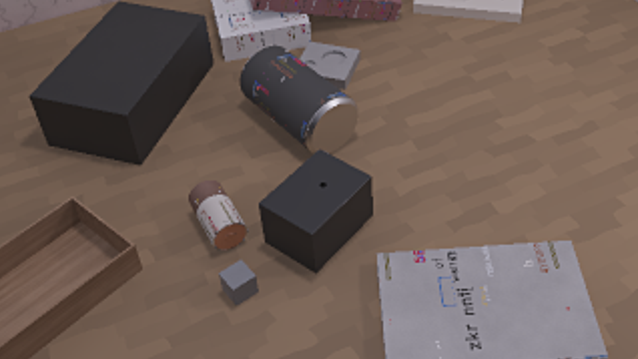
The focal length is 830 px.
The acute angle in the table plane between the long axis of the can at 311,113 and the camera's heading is 34 degrees.
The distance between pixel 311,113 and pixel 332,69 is 133 mm.
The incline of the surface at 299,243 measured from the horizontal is 90 degrees.
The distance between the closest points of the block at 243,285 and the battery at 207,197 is 32 mm.
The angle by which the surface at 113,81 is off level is 0 degrees.
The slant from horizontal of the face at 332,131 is 90 degrees.
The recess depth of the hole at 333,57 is 5 mm.
